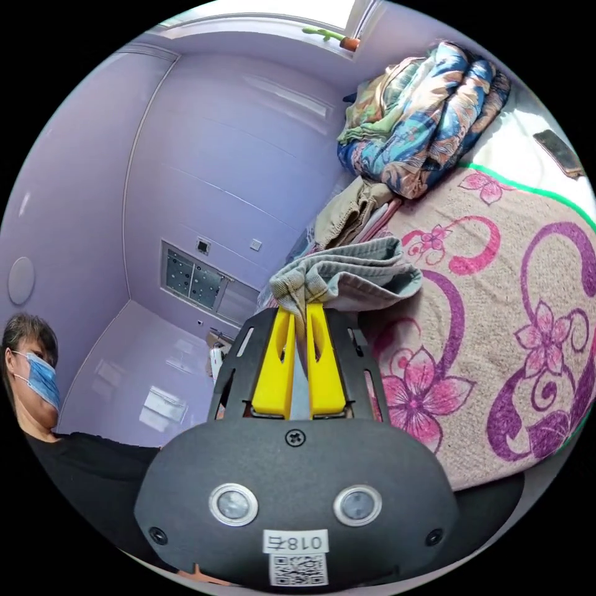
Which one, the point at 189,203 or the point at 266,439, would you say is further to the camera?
the point at 189,203

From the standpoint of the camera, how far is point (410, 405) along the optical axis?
162 millimetres

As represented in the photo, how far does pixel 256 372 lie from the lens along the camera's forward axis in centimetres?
7.2

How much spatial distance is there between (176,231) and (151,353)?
1885 mm

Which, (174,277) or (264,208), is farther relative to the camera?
(174,277)

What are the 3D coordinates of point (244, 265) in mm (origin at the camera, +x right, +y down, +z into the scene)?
(-547, -399, 1749)

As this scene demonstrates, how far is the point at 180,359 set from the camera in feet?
7.655

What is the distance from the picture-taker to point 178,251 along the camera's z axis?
167.7 cm

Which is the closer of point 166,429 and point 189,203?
point 189,203

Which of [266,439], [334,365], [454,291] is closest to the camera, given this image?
[266,439]

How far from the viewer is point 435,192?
25.4 centimetres

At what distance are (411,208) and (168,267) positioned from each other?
2.421 m

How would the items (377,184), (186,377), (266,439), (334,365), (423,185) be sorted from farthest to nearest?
(186,377), (377,184), (423,185), (334,365), (266,439)

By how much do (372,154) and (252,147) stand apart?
1164 millimetres

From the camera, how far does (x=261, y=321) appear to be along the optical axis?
99 mm

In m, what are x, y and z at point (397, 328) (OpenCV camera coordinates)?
(0.150, 0.037, 0.239)

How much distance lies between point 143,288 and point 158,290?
0.360m

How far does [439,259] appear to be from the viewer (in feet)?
0.702

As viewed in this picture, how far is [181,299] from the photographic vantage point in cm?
215.7

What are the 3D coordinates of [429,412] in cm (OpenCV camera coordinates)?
(14.3, 11.7, 13.8)

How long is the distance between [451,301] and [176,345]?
10.389 feet

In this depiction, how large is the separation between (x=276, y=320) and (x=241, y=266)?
5.910 feet

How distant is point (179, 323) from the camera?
251.7 centimetres
